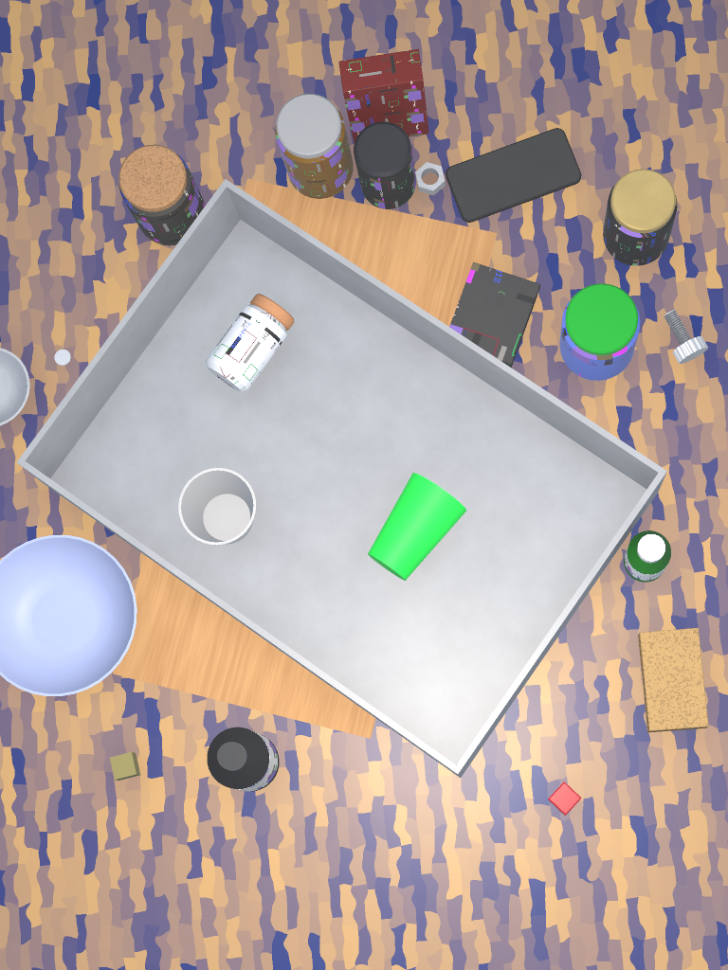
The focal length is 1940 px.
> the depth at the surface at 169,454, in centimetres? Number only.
228
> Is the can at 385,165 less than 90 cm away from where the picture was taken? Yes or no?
No.
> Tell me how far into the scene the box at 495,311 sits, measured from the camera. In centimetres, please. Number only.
226
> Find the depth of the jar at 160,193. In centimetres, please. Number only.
220
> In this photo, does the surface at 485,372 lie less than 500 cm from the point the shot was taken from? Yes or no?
Yes.
